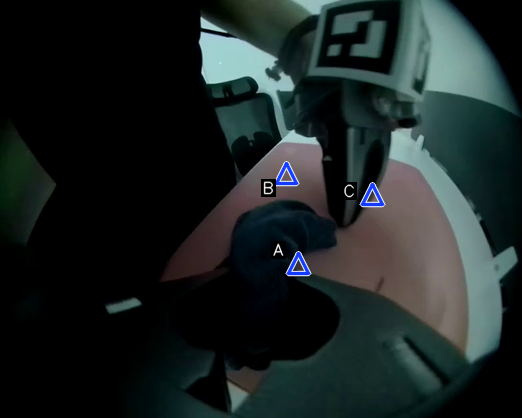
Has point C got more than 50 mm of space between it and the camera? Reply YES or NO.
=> YES
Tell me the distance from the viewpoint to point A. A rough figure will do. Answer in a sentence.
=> By my estimate, point A is 111 mm from the camera.
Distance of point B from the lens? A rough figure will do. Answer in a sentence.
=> Relative to the camera, point B sits at a depth of 219 mm.
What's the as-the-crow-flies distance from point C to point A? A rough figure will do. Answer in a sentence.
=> Measured point to point, point C and point A are 110 mm apart.
